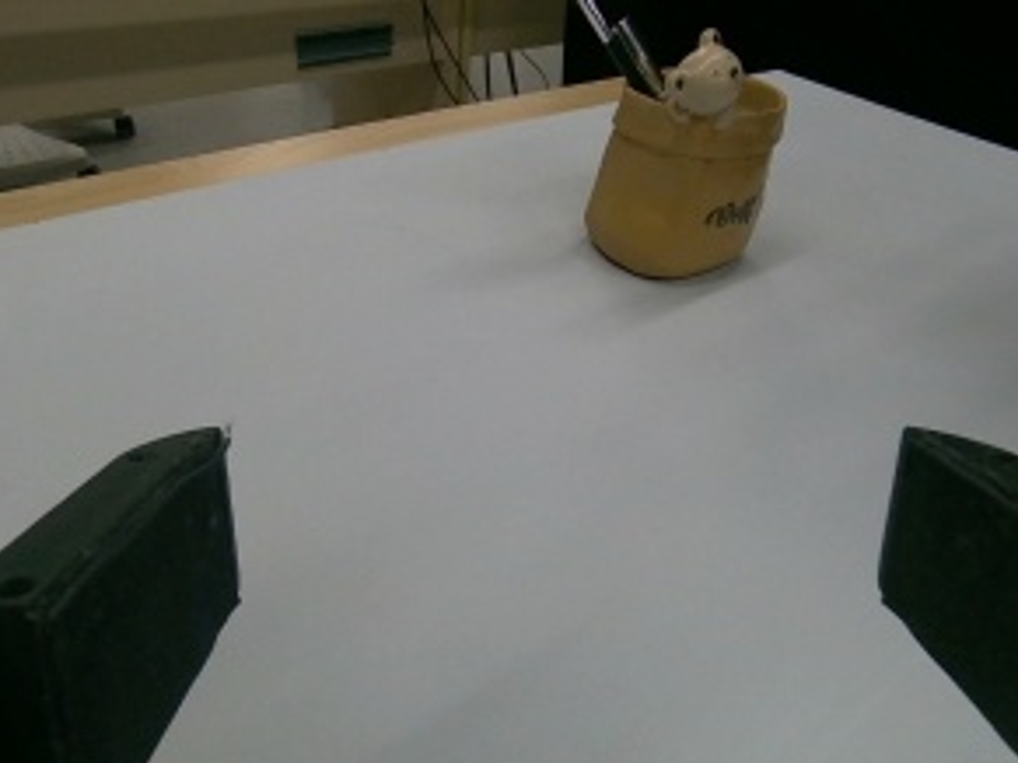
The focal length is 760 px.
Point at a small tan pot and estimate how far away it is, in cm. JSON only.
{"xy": [683, 173], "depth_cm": 33.0}
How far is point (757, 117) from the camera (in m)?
0.324
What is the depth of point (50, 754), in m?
0.063
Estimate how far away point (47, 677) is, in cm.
6.2
